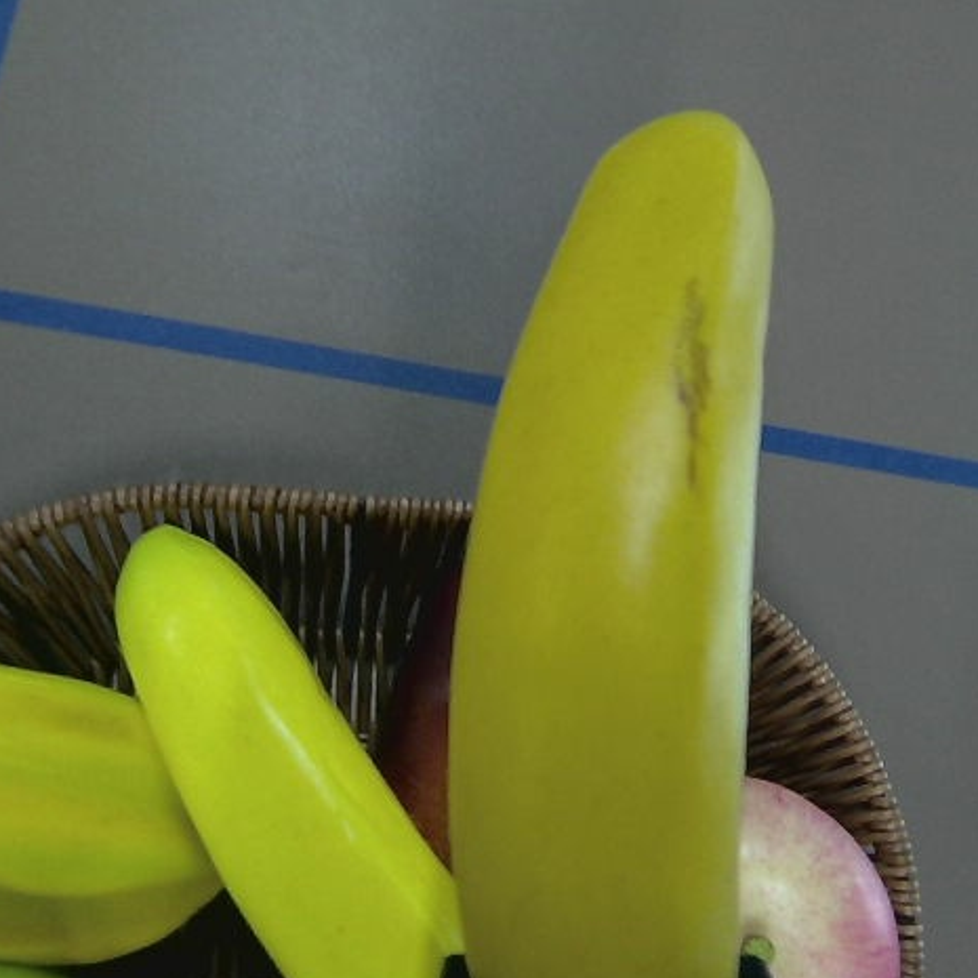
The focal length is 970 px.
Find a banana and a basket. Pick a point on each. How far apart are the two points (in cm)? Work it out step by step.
Banana: pixel (604, 619), depth ≈ 10.8 cm
Basket: pixel (19, 594), depth ≈ 26.2 cm
Offset in the image plane ≈ 14.5 cm
Depth offset = 26.2 - 10.8 = 15.4 cm
Straight-line distance = √(offset in the image plane² + depth offset²) = √(14.5² + 15.4²) = 21.2 cm
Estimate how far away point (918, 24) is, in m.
0.40
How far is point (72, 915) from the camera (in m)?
0.22
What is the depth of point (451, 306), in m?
0.34
